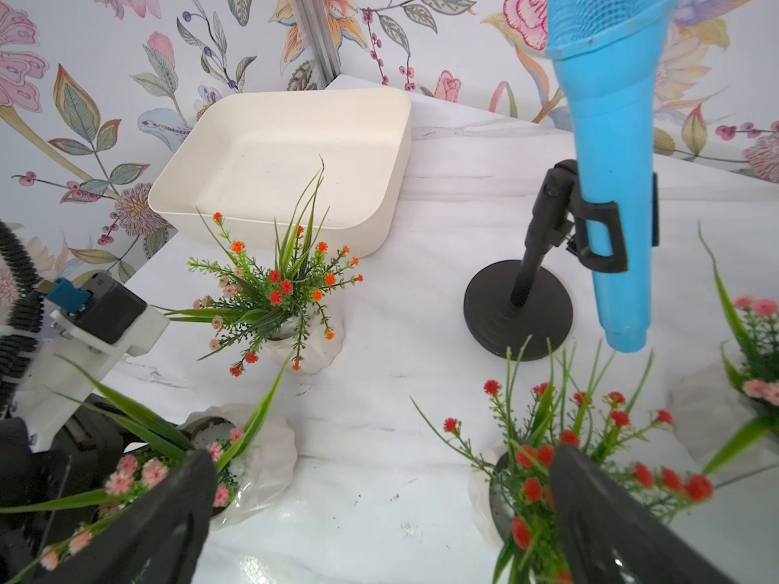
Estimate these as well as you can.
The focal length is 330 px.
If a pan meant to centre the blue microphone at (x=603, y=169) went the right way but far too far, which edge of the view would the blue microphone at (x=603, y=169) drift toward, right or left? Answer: Left
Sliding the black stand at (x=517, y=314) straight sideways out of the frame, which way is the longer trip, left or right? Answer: Left
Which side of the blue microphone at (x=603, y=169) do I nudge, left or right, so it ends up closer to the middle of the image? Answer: Right
